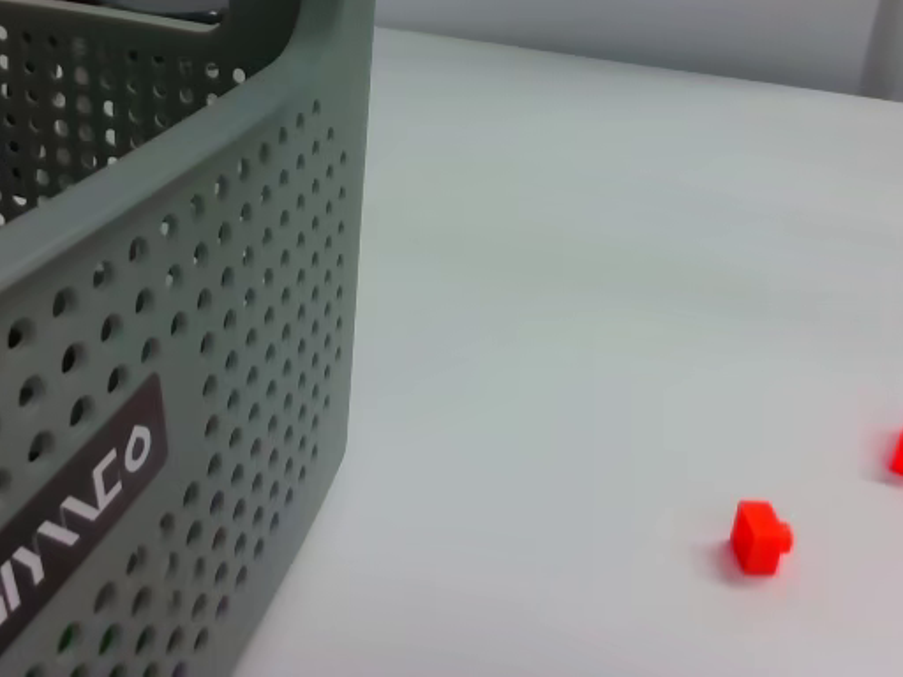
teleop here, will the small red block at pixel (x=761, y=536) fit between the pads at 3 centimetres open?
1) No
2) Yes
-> 2
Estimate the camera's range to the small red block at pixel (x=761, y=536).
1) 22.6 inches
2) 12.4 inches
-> 2
